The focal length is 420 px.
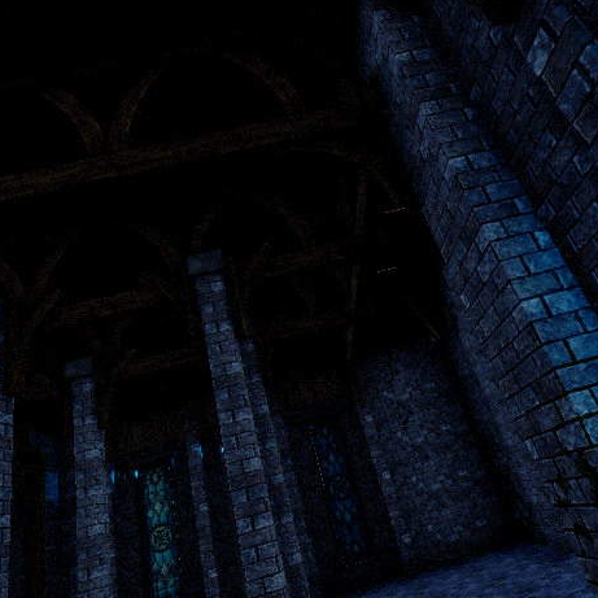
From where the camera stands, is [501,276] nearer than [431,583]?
Yes

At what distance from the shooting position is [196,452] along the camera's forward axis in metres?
13.9

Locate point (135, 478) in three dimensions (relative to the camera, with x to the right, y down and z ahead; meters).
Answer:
(-5.52, 6.13, 13.97)

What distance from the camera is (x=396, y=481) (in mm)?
12923

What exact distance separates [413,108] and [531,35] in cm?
143

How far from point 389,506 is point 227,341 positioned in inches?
352

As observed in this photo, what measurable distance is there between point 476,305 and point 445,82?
2.33 meters

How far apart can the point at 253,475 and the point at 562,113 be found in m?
5.71

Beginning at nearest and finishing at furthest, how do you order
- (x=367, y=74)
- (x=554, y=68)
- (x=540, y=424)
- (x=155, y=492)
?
1. (x=554, y=68)
2. (x=540, y=424)
3. (x=367, y=74)
4. (x=155, y=492)

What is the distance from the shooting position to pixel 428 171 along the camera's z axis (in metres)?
4.44

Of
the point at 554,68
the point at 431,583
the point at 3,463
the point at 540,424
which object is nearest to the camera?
the point at 554,68

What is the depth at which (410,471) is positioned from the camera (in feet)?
42.8

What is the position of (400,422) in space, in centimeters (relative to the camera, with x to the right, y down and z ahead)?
(353, 430, 1383)

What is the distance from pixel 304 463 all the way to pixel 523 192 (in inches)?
475

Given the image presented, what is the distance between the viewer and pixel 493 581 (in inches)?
331

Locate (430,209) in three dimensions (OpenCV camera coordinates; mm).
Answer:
(1461, -969, 4613)

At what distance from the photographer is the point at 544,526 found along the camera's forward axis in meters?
9.65

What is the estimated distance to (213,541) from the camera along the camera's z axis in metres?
12.6

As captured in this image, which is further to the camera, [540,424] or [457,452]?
[457,452]

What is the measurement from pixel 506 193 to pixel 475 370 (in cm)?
934

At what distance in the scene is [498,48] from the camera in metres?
3.68

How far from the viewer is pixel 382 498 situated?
42.3 feet

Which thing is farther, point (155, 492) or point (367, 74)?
point (155, 492)
